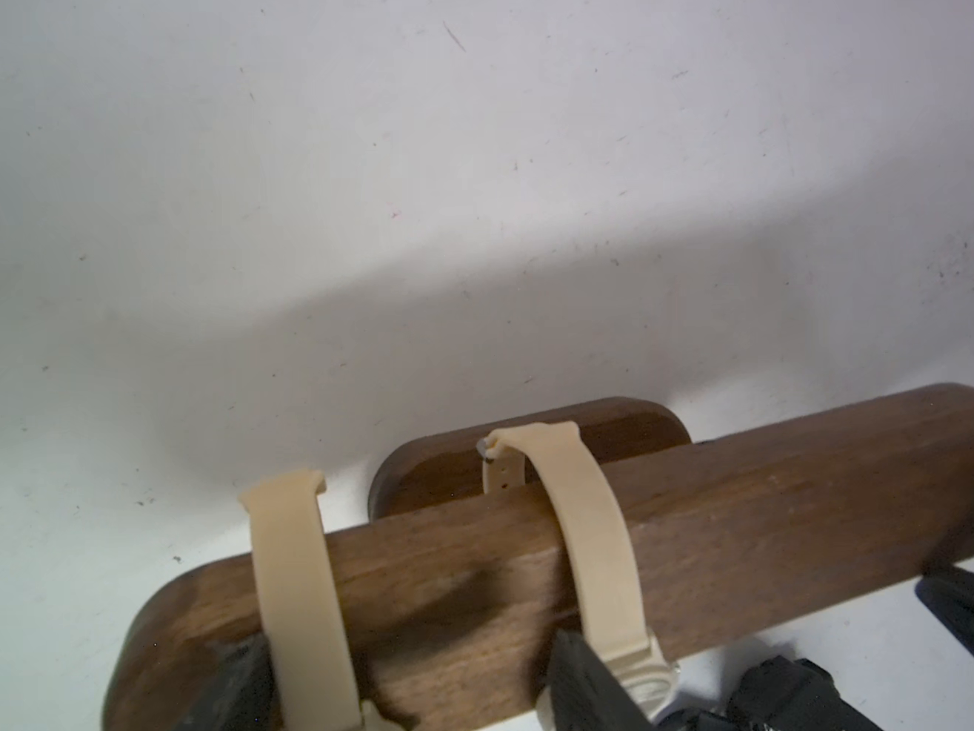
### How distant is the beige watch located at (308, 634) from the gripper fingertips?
2.3 cm.

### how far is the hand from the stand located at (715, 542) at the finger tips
7.2 cm.

